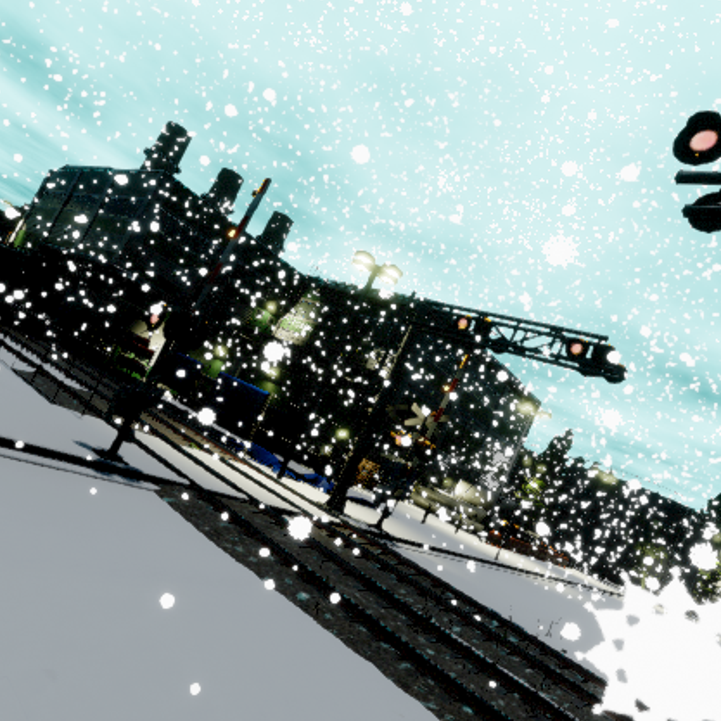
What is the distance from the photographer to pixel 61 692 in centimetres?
471

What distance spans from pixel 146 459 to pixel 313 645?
824 cm

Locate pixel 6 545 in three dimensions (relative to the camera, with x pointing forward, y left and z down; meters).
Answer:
(6.87, 4.43, 2.32)

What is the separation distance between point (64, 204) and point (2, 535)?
52.7 metres

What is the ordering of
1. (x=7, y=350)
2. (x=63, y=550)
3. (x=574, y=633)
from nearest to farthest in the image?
(x=574, y=633), (x=63, y=550), (x=7, y=350)

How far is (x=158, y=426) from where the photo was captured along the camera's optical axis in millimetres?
22143

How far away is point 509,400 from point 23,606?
2107 inches

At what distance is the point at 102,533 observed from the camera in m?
8.76

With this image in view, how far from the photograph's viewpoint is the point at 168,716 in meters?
5.02

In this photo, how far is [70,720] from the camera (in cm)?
443

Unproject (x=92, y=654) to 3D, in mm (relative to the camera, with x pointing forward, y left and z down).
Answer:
(5441, 2653, 2920)

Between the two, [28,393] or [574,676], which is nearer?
[574,676]

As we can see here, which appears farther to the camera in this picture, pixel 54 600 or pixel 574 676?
pixel 574 676

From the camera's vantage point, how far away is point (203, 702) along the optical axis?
5488 mm

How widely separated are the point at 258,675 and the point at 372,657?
8.82 ft

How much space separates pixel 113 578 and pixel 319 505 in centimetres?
1250

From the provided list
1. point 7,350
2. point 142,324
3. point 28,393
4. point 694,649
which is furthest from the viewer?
point 142,324

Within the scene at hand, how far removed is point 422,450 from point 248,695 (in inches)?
602

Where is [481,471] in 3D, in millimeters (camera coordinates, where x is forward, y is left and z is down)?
(55170, -12092, 11134)

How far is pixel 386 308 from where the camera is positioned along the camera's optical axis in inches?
1798

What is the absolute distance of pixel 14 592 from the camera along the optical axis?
5921 mm

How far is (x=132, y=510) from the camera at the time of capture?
10579mm
